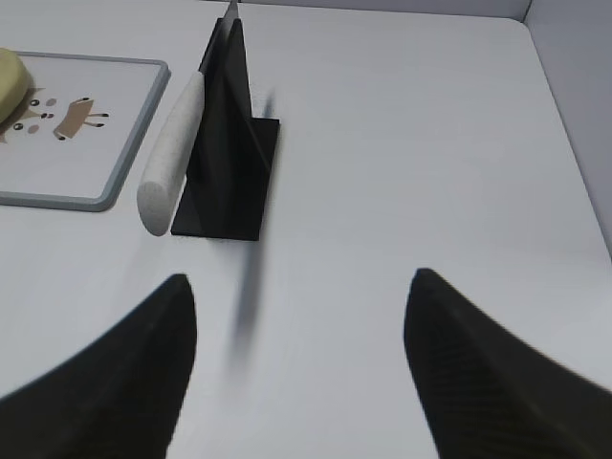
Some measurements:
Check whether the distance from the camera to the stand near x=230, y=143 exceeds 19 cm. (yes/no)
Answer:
Yes
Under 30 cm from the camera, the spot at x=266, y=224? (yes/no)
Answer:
No
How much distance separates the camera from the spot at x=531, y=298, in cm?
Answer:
I'd estimate 38.6 cm.
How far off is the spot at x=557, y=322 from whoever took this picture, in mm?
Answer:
It's roughly 374 mm from the lens.
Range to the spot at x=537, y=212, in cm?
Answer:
Depth: 43.8 cm.
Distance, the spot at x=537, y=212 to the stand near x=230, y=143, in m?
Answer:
The distance is about 0.288 m.
